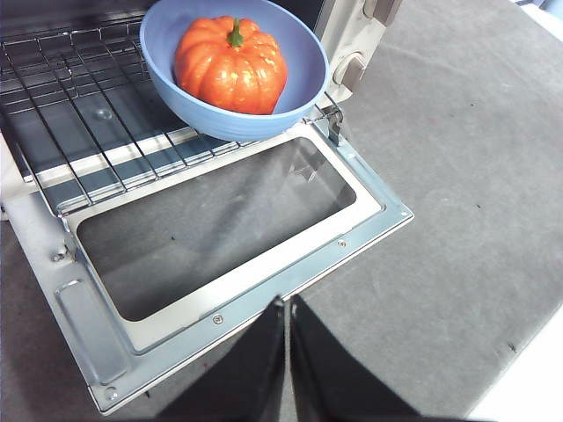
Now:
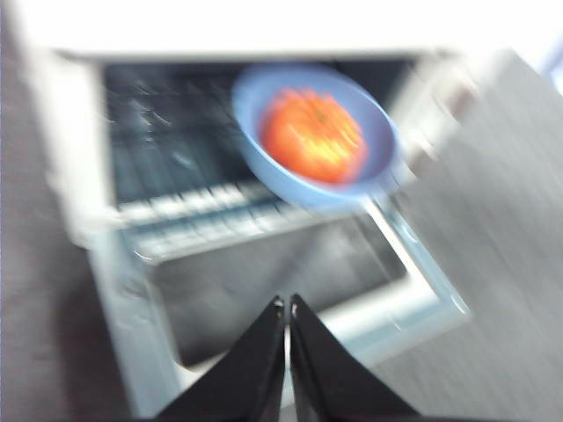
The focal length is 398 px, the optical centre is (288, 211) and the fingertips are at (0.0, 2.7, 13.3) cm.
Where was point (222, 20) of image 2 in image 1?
out of view
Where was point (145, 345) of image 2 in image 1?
[85, 306]
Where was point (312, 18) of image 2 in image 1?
out of view
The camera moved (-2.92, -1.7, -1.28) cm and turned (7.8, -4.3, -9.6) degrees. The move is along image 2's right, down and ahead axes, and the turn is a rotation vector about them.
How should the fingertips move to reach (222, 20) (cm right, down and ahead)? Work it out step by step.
Match in image 1: out of view, so can't triangulate
Depth by eye ≈ 22.2 cm
Right of the camera = (x - centre x) · depth / focal length = (222 - 288) · 22.2 / 398 = -3.7 cm
Down from the camera = (y - centre y) · depth / focal length = (20 - 211) · 22.2 / 398 = -10.7 cm
From the fingertips = (right, down, depth) - fingertips = (-3.7, -10.7, 22.2) - (0.0, 2.7, 13.3) = (-3.7, -13.4, 8.9) cm
Between the fingers? no
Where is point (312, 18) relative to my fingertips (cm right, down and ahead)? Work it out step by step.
Match in image 1: out of view, so can't triangulate
Depth by eye ≈ 25.4 cm
Right of the camera = (x - centre x) · depth / focal length = (312 - 288) · 25.4 / 398 = 1.5 cm
Down from the camera = (y - centre y) · depth / focal length = (18 - 211) · 25.4 / 398 = -12.3 cm
From the fingertips = (right, down, depth) - fingertips = (1.5, -12.3, 25.4) - (0.0, 2.7, 13.3) = (1.5, -15.0, 12.1) cm
Between the fingers? no
